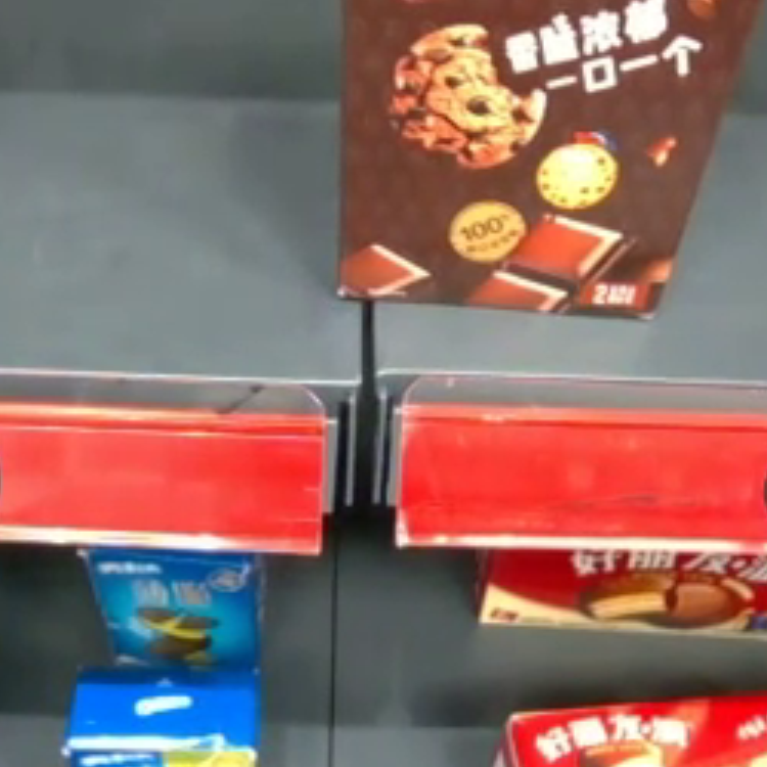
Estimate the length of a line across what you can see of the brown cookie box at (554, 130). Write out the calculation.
Actual size ≈ 9.2 cm
Opposite edges: (342, 130), (716, 130)
Size in the image = 716 - 342 = 374 px
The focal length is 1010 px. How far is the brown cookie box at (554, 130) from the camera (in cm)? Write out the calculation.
Distance = focal length * actual size / size in the image = 1010 * 9.2 / 374 = 24.8 cm
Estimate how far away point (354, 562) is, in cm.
69.5
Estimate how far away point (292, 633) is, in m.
0.664
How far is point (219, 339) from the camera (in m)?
0.289
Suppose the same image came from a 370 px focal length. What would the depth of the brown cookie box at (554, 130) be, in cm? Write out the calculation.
Distance = focal length * actual size / size in the image = 370 * 9.2 / 374 = 9.1 cm
